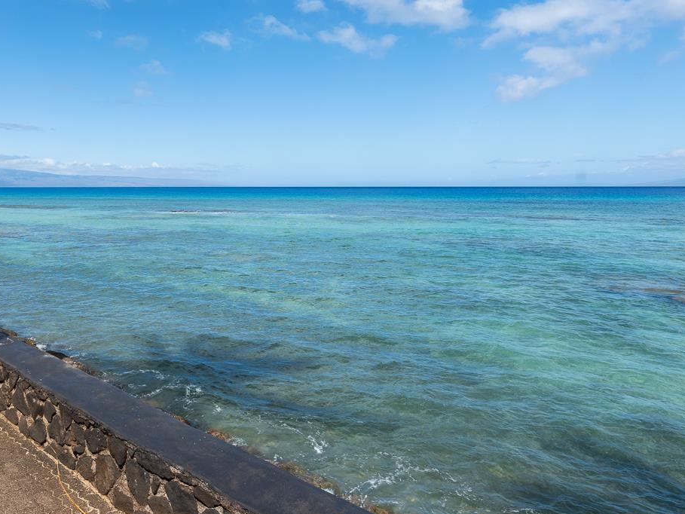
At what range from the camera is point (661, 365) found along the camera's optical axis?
1217 centimetres

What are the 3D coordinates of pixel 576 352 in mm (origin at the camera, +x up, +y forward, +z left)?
(-1595, 12544, -3849)

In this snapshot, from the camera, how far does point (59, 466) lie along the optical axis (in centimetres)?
479

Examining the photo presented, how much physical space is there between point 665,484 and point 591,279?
15456 mm

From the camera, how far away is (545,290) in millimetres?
19410

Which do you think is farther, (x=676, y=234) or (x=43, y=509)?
(x=676, y=234)

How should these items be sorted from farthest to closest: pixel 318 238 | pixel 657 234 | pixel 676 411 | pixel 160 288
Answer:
1. pixel 657 234
2. pixel 318 238
3. pixel 160 288
4. pixel 676 411

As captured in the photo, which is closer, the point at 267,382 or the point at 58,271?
the point at 267,382

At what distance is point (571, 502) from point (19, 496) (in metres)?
5.11

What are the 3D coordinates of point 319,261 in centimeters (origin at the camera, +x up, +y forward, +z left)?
(-11, 2390, 116)

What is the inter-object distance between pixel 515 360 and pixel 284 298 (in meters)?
5.99

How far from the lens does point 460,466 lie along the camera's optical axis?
717 centimetres

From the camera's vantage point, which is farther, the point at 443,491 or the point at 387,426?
the point at 387,426

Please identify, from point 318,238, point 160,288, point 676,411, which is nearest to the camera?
point 676,411

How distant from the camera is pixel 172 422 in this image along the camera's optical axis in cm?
452

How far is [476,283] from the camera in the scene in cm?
1982

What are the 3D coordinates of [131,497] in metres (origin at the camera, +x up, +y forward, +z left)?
(-1.70, 4.24, 1.52)

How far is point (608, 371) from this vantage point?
1147 cm

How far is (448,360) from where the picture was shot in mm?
11049

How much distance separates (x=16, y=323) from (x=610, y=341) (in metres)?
11.5

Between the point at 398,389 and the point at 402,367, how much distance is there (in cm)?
108

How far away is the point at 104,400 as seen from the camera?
4.74m

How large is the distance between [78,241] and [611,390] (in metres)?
23.9
